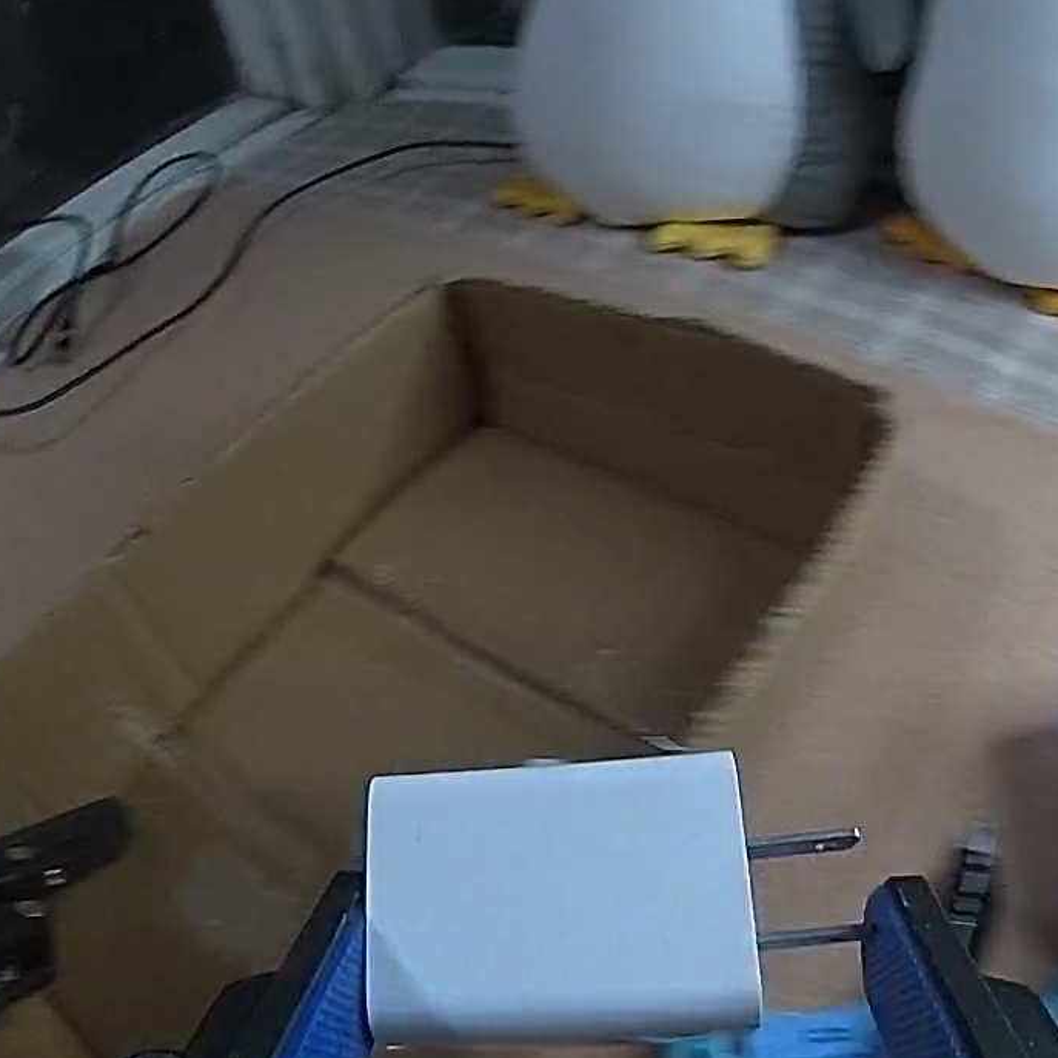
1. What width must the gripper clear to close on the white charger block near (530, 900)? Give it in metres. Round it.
Approximately 0.05 m
